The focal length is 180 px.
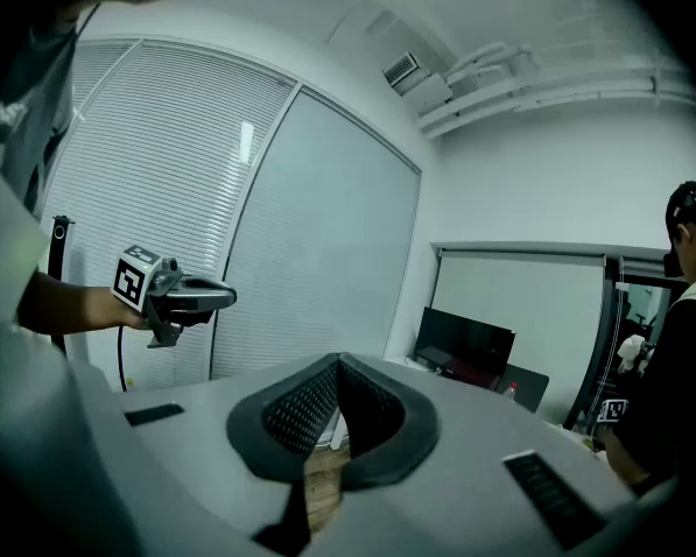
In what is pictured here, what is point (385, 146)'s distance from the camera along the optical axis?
1.20 m

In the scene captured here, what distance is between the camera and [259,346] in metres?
0.83

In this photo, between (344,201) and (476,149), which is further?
(476,149)

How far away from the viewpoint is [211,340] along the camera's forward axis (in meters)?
0.68

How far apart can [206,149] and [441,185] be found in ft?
6.55

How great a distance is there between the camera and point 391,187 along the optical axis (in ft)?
4.11

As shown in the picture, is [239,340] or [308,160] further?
[308,160]

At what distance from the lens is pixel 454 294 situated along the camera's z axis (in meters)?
1.42

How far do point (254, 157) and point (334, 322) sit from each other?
1.02 m

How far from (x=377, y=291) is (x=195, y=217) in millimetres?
1152

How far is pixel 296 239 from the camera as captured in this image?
0.90 m

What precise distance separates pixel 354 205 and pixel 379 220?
22.4cm

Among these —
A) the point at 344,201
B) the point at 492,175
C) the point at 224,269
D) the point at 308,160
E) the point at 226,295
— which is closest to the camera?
the point at 226,295

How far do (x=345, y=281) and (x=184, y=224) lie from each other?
0.91 meters

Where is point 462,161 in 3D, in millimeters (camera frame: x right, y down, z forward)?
(1212, -1211, 1456)

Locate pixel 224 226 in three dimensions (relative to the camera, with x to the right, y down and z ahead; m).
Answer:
(-0.572, -0.238, 0.692)

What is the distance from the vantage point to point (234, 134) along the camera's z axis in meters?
0.64

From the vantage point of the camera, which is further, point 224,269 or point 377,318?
point 377,318

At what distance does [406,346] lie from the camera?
1511mm

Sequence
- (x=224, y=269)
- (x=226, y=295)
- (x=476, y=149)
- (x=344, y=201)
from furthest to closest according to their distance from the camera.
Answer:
(x=476, y=149)
(x=344, y=201)
(x=224, y=269)
(x=226, y=295)

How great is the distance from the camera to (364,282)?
1169 millimetres

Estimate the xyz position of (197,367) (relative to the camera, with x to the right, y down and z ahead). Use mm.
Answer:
(-719, 441, 641)

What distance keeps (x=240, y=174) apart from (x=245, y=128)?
27.8cm
